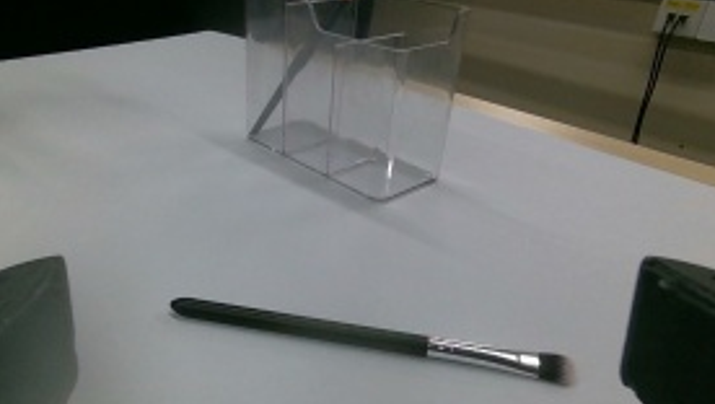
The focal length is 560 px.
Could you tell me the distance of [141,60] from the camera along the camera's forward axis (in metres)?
0.546

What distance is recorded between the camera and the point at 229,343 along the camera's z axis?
0.207m

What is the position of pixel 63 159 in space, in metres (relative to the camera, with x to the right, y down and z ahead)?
(-0.184, -0.027, 0.336)

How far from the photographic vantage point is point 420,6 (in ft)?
1.104

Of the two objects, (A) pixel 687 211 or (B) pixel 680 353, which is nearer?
(B) pixel 680 353

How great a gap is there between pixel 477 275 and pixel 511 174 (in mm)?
123

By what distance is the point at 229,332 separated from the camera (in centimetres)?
21.2

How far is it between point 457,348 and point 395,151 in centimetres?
13.0

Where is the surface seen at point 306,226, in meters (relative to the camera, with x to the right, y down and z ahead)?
(-0.027, 0.013, 0.290)

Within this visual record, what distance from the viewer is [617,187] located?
0.365 meters

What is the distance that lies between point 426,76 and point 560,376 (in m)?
0.165

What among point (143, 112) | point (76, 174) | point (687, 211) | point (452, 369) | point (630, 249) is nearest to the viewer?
point (452, 369)

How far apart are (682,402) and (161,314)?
0.184 metres

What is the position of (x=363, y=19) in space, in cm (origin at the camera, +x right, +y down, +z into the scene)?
(0.3, -11.4, 36.4)

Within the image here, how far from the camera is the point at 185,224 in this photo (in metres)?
0.281

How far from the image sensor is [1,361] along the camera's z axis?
55mm

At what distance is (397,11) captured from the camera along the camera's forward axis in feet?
1.140

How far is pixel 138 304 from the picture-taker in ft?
0.727

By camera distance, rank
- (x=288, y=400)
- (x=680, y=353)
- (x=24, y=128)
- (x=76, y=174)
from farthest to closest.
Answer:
(x=24, y=128)
(x=76, y=174)
(x=288, y=400)
(x=680, y=353)

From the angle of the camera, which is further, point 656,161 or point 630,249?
point 656,161

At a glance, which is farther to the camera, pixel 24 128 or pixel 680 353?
pixel 24 128

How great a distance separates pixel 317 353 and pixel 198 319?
5.0 cm

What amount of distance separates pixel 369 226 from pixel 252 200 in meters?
0.067
